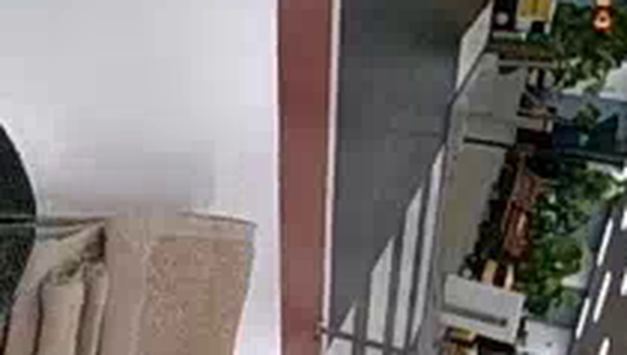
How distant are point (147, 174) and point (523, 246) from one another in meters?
11.18

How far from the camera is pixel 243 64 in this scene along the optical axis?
41.0cm

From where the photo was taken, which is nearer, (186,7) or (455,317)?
(186,7)

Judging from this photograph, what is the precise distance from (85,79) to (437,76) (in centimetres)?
562.3

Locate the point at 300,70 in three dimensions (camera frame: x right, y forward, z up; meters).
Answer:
(-0.063, 2.699, 0.437)

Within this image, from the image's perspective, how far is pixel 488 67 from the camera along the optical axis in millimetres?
8362

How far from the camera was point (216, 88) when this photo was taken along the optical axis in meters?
0.39

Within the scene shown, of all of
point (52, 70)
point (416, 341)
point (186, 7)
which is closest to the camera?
point (52, 70)

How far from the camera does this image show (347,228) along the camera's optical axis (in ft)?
12.64

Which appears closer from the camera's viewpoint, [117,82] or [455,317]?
[117,82]

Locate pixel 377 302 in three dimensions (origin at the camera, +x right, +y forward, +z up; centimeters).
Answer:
(47.9, 497.9, -96.8)

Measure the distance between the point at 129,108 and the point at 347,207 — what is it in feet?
11.38

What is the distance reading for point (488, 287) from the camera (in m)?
7.42

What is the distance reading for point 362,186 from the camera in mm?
3989

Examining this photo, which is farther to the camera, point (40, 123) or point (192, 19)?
point (192, 19)

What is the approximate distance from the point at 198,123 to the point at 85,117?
3.61 inches

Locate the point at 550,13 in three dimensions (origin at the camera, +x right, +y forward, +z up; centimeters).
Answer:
(285.2, 830.2, 198.0)

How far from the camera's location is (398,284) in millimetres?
5593

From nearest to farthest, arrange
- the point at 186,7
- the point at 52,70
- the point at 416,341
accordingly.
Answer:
the point at 52,70 < the point at 186,7 < the point at 416,341

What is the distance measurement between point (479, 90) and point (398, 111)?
3632 mm

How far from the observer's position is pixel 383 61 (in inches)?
156.72

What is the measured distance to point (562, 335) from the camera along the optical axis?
556.60 inches

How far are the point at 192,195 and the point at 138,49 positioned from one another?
10.5cm
